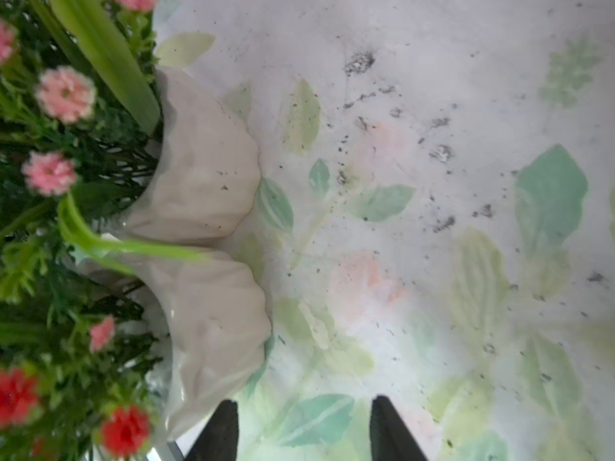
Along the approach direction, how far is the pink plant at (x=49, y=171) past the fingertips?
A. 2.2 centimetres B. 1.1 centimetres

B. 1.1 centimetres

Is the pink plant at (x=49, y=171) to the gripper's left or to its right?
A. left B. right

A. left

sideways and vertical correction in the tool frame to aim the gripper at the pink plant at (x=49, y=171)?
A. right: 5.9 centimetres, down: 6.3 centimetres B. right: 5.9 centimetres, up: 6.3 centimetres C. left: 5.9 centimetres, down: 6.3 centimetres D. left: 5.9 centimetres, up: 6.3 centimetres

D. left: 5.9 centimetres, up: 6.3 centimetres

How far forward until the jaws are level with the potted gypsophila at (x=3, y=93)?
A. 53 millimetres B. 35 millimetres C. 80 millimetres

B. 35 millimetres

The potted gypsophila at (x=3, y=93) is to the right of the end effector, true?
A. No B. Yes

A. No

